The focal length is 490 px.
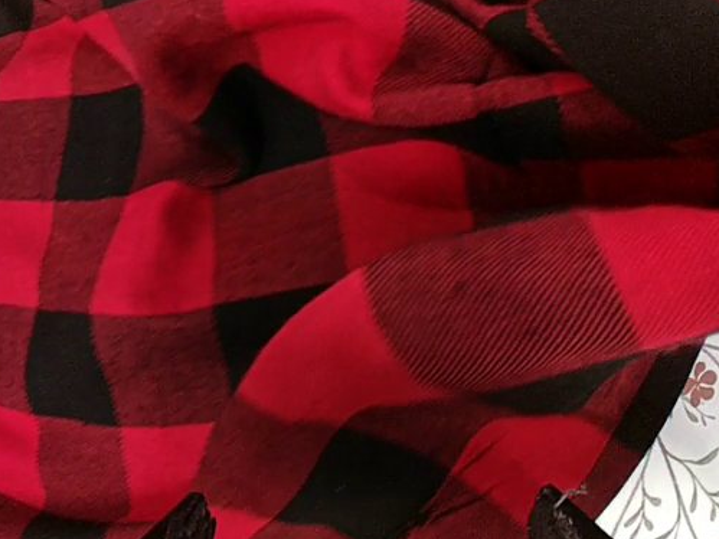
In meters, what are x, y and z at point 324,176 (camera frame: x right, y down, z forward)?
(-0.011, -0.028, 0.147)

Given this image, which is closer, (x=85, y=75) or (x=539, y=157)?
(x=539, y=157)

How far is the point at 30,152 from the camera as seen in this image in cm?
15.8

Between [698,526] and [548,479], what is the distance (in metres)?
0.07

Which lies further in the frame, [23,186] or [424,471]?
[23,186]

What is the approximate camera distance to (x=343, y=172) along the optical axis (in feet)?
0.48

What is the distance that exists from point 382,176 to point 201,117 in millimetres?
61

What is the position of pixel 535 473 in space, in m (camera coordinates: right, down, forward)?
(0.054, 0.062, 0.135)

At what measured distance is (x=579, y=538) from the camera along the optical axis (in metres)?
0.07

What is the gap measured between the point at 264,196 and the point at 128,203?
0.05 m

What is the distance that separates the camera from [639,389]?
137mm

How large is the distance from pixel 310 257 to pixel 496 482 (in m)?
0.09

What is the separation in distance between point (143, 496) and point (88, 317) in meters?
0.06

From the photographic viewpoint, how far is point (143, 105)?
15.6cm

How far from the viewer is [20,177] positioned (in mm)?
157

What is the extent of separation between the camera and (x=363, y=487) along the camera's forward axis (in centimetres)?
12.8

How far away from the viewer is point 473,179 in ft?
0.46

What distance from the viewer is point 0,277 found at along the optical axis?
0.503ft

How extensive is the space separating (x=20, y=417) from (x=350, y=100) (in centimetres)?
16.2

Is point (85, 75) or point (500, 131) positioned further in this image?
point (85, 75)

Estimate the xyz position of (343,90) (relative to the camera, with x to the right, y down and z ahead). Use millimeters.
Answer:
(-5, -53, 138)
